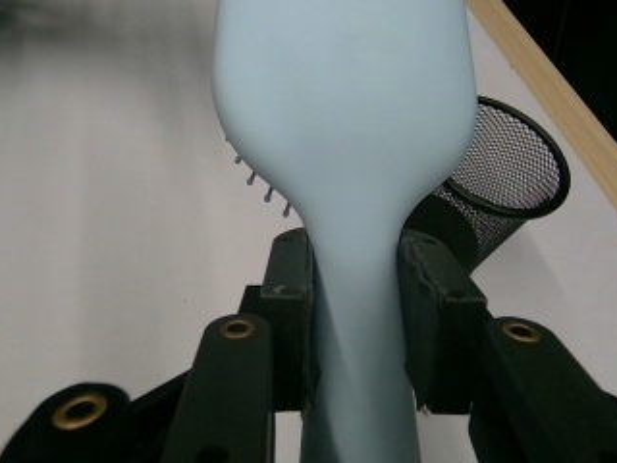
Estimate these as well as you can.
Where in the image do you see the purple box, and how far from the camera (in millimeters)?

I don't see a purple box.

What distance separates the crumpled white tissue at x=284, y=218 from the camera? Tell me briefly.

I don't see the crumpled white tissue anywhere in the frame.

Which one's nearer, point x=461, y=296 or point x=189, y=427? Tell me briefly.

Should be point x=189, y=427.

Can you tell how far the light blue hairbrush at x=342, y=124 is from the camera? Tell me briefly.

It's about 83 mm away.

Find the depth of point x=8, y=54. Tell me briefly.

I'd estimate 338 mm.

